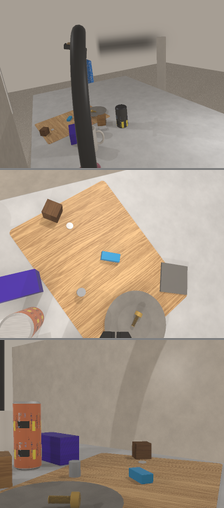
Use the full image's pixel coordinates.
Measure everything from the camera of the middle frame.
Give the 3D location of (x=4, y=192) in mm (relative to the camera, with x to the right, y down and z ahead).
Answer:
(-461, -263, 778)

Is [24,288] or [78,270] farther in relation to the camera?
[78,270]

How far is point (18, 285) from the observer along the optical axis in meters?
0.366

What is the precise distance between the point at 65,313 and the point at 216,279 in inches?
17.56

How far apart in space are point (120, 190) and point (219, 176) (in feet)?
1.223

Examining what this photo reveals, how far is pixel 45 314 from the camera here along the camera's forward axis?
420 millimetres

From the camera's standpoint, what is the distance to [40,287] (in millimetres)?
401

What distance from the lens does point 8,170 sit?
2.200 ft

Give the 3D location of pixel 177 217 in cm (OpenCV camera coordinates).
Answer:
(20.2, -11.3, 55.9)

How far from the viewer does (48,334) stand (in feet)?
1.356

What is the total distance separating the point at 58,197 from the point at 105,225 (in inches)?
5.74

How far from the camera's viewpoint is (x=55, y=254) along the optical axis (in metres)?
0.451

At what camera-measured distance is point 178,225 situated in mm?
553

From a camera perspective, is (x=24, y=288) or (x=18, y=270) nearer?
(x=24, y=288)

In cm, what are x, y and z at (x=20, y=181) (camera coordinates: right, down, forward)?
(-37.8, -30.0, 75.2)

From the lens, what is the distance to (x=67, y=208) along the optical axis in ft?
1.585

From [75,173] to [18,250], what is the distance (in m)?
0.555

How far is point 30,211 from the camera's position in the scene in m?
0.461

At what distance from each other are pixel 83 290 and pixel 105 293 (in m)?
0.064

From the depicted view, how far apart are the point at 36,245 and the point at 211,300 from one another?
1.654 ft
